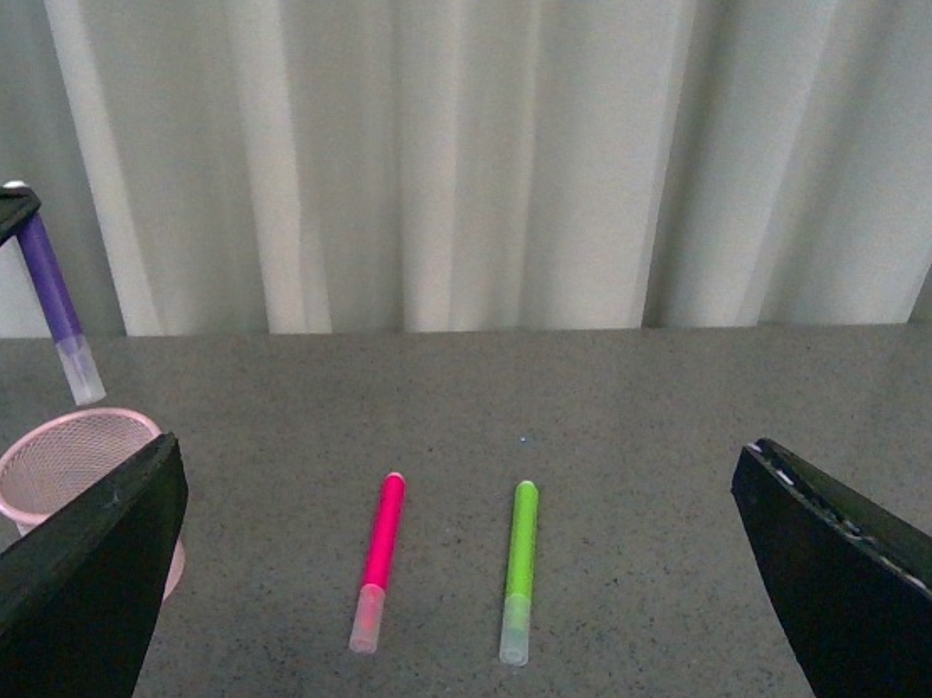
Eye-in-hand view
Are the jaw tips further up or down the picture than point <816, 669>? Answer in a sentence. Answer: The jaw tips are further up in the picture.
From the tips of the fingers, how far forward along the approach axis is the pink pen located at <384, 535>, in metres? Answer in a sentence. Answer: The approach depth from the fingertips to the pink pen located at <384, 535> is about 0.23 metres.
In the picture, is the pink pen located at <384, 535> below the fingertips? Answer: Yes.
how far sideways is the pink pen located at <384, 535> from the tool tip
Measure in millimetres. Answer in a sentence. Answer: To line the gripper up with the pink pen located at <384, 535>, it needs to move 15 millimetres to the left.
